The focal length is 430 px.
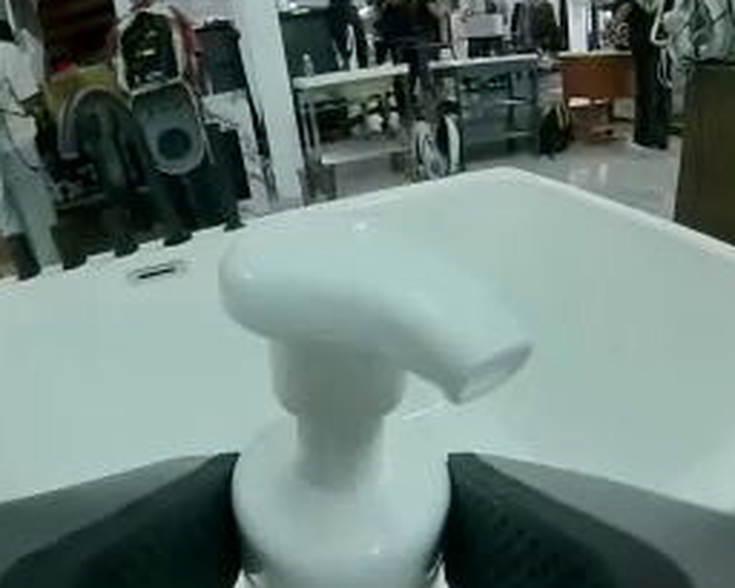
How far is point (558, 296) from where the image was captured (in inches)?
29.21

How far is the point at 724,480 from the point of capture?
1.360ft

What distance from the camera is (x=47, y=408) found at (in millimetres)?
724

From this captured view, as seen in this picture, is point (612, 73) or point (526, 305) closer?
point (526, 305)

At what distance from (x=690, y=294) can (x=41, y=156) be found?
278.3cm

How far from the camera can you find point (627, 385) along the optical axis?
0.61 meters

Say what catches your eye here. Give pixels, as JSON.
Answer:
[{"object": "clear bottle", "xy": [334, 577]}]

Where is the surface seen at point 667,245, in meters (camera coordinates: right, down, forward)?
(0.408, -0.058, 0.526)

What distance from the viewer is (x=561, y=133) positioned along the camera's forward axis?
121.84 inches

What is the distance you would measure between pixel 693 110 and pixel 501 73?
7.088 feet

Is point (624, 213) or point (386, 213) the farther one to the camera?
point (386, 213)

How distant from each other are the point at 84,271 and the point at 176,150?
0.98 metres

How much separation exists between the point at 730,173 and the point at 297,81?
245.4 cm

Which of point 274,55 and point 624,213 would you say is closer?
point 624,213

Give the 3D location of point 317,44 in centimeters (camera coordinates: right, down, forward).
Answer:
(-35.3, -179.2, 279.8)

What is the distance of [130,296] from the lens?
707 mm

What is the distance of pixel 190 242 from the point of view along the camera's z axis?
2.359ft

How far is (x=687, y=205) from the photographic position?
1.16 m
